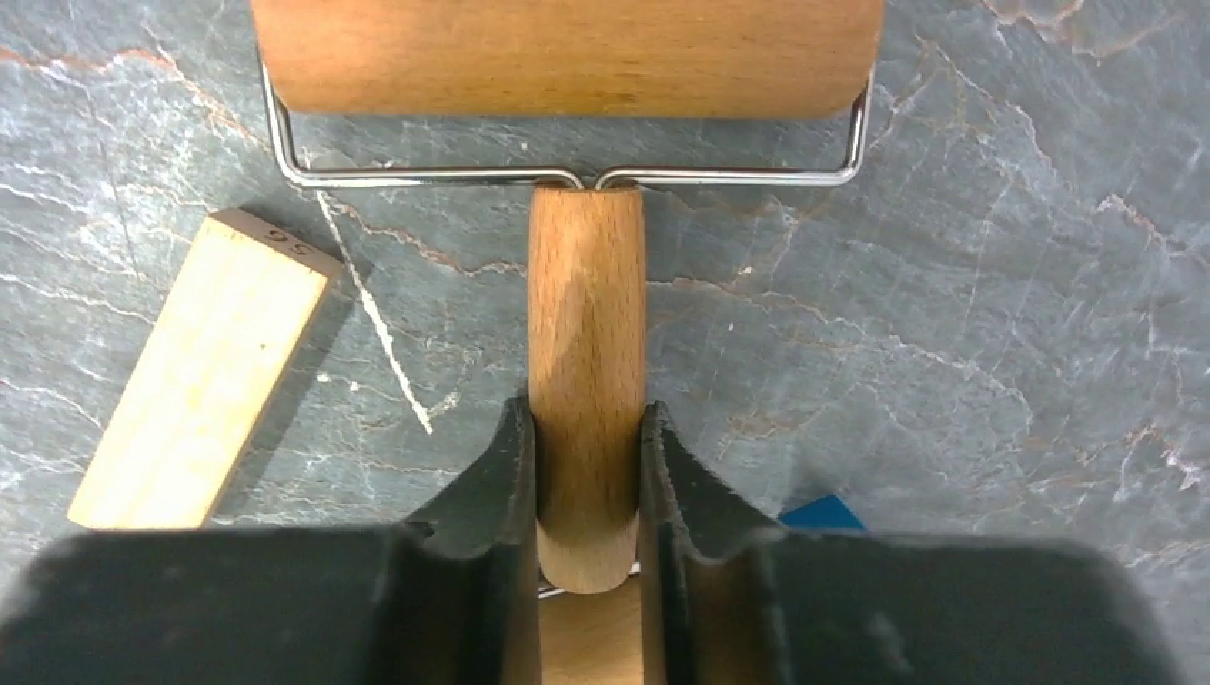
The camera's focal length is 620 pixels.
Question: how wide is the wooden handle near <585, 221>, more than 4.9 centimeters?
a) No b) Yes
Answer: a

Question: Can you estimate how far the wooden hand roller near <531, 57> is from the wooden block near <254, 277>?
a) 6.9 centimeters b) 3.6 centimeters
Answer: a

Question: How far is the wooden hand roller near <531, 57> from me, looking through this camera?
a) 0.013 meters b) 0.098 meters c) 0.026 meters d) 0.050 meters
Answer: b

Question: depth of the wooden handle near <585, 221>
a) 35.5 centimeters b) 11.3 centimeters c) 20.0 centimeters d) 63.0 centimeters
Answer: b

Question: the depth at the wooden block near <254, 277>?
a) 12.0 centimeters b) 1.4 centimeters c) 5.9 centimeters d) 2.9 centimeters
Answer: a

